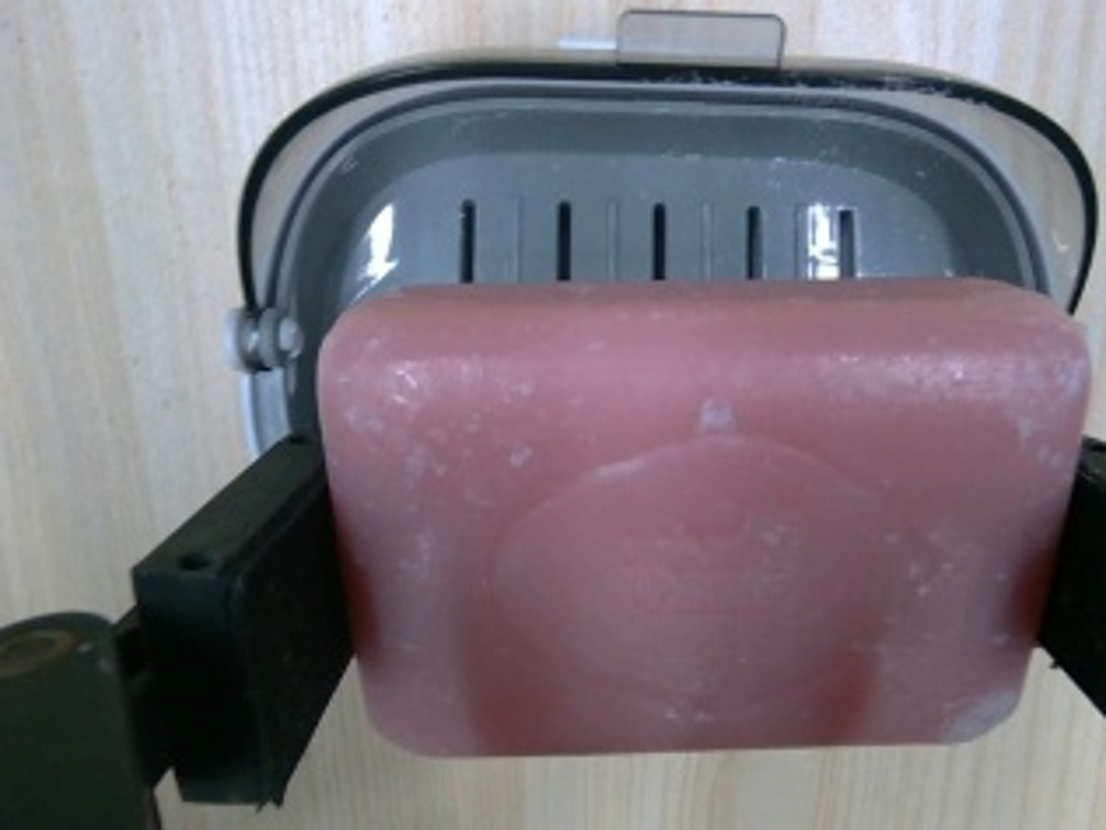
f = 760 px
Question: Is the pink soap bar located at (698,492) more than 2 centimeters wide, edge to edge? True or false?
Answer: True.

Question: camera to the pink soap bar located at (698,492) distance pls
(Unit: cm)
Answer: The pink soap bar located at (698,492) sits about 7.5 centimeters away.

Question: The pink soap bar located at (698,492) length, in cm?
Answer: Approximately 7.5 centimeters.

